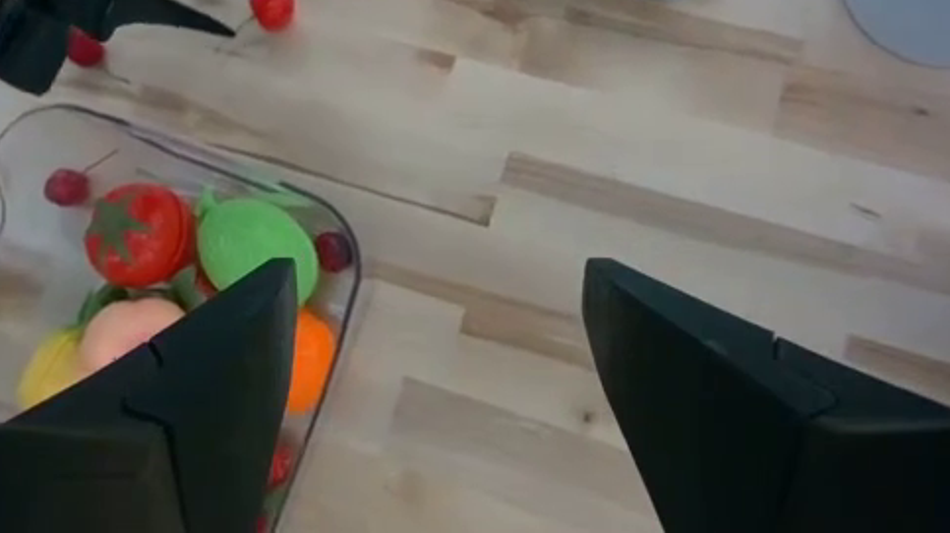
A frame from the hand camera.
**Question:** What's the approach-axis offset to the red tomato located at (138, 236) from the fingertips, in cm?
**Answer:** 18.6 centimeters.

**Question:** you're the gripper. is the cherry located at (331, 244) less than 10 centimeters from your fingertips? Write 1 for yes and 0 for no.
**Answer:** 0

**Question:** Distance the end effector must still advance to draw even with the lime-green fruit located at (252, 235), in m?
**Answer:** 0.187 meters.

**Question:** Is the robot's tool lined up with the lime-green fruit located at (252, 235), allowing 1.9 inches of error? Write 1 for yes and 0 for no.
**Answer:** 0

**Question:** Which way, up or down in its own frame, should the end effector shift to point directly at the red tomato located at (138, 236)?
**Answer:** Down.

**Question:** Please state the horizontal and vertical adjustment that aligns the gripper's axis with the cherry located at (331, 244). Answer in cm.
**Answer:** 4.5 centimeters left, 9.8 centimeters down.

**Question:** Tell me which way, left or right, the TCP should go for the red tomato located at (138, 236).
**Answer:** Left.

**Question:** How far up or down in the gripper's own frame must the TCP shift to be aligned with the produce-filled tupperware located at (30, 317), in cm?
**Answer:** 15.0 centimeters down.

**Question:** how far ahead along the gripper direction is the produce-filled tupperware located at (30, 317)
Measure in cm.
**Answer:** 22.0 centimeters.

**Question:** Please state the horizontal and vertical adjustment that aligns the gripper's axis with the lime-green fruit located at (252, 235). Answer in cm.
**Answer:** 8.1 centimeters left, 8.1 centimeters down.

